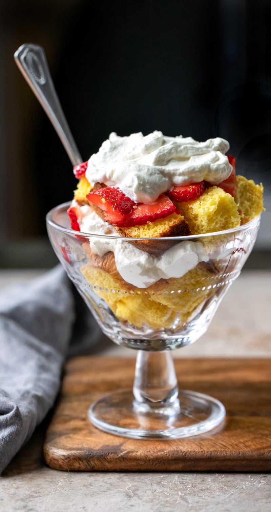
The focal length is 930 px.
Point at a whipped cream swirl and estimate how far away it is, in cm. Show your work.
Position in the image: (157, 163)
Endpoints: (87, 168), (228, 160)
Size in pixels = √((228 − 87)² + (168 − 160)²) = 141 px
Real size ≈ 7.1 cm
Depth = focal length × real size / size in pixels = 930 × 7.1 / 141 = 46.8 cm
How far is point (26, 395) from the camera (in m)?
0.508
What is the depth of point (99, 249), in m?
0.461
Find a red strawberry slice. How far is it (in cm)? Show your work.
Position in the image: (128, 207)
Endpoints: (88, 200), (173, 212)
Size in pixels = √((173 − 88)² + (212 − 200)²) = 86 px
Real size ≈ 4.2 cm
Depth = focal length × real size / size in pixels = 930 × 4.2 / 86 = 45.4 cm
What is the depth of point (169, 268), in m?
0.447
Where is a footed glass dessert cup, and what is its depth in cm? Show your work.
Position in the image: (153, 316)
Endpoints: (144, 240), (165, 436)
Size in pixels = √((165 − 144)² + (436 − 240)²) = 197 px
Real size ≈ 10.2 cm
Depth = focal length × real size / size in pixels = 930 × 10.2 / 197 = 48.2 cm
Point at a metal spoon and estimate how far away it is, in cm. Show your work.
Position in the image: (46, 94)
Endpoints: (24, 45), (78, 164)
Size in pixels = √((78 − 24)² + (164 − 45)²) = 131 px
Real size ≈ 7.6 cm
Depth = focal length × real size / size in pixels = 930 × 7.6 / 131 = 54.0 cm
